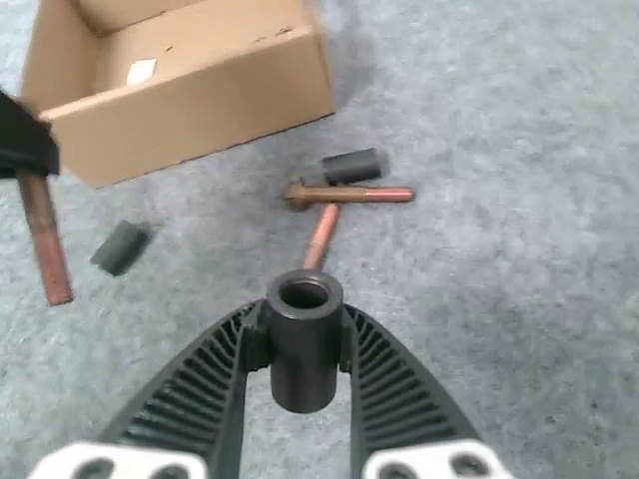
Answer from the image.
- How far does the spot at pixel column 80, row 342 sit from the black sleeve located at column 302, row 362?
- I get 207 mm.
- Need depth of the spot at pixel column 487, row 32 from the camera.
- That's 323 mm.
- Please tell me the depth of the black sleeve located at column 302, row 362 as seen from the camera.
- Approximately 117 mm.
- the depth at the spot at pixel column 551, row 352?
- Maybe 216 mm.
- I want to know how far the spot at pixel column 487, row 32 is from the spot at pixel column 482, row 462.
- About 323 mm.
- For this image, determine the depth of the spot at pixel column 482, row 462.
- It's 74 mm away.
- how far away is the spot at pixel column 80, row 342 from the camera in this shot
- 266 mm, roughly.
